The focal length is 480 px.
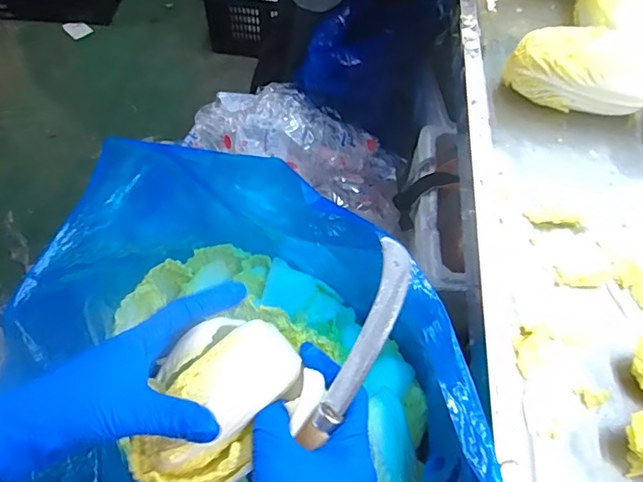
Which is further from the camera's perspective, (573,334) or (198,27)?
(198,27)

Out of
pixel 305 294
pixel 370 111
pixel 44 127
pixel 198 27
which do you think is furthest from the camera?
pixel 198 27

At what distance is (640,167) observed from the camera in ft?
1.604

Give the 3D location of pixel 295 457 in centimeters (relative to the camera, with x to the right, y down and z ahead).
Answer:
(-1.6, 12.6, 27.7)

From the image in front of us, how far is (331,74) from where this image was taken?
94.9 centimetres

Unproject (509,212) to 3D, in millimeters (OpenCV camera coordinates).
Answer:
(171, -26, 446)

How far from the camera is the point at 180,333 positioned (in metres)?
0.334

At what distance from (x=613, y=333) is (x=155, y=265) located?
0.439 meters

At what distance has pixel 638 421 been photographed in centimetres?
33.3

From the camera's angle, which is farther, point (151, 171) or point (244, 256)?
point (244, 256)

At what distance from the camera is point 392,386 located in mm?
448

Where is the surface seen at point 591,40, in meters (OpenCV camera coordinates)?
(0.265, -0.197, 0.485)

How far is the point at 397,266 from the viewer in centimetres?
27.9

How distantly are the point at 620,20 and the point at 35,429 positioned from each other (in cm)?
63.0

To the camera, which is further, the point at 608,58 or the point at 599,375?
the point at 608,58

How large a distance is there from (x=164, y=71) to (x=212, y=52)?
205 millimetres

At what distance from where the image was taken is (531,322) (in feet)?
1.275

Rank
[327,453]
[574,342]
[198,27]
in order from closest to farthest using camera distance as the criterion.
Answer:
1. [327,453]
2. [574,342]
3. [198,27]

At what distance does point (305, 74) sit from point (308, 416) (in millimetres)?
796

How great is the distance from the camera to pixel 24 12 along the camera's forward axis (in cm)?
191.9

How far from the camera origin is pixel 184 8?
1.950 metres

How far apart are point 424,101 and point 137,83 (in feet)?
4.024

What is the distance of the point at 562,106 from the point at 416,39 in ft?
2.049
